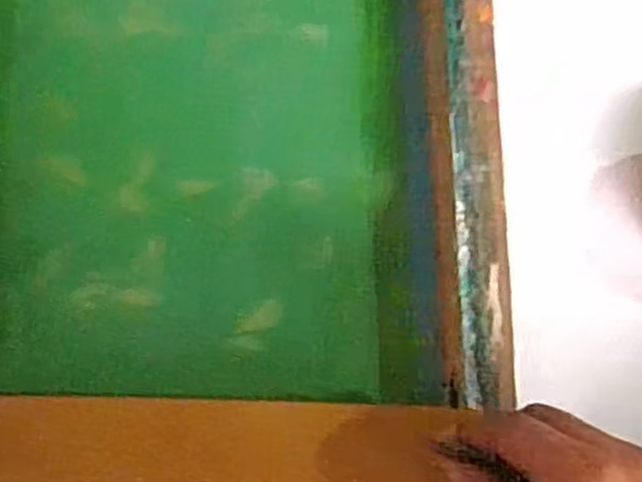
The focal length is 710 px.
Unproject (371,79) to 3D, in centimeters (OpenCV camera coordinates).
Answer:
(2.8, -10.0, 44.8)

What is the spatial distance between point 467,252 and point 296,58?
0.513 ft

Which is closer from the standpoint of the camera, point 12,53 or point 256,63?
point 12,53

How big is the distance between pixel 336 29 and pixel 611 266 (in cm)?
22.7

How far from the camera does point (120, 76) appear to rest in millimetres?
428

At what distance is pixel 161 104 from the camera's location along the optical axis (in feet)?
1.421

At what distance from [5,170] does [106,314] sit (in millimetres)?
105

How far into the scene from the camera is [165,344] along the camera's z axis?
0.415 meters

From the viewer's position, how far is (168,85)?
1.427 feet

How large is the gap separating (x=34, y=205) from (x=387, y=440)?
23.6 centimetres

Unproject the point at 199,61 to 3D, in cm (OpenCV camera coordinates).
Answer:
(-7.8, -11.5, 43.9)

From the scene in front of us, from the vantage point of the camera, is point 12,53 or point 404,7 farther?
point 404,7

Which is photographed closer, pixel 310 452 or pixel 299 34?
pixel 310 452

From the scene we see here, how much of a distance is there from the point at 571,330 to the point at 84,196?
31.8cm

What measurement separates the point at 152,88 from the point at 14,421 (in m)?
0.214

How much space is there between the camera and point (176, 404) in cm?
39.3

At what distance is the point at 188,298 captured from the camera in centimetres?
42.0

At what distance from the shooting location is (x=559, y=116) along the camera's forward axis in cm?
49.2

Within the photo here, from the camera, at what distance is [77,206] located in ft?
1.339

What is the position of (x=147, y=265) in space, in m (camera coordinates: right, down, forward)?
(-0.106, 0.015, 0.418)

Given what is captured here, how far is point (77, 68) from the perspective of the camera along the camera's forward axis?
0.418 meters
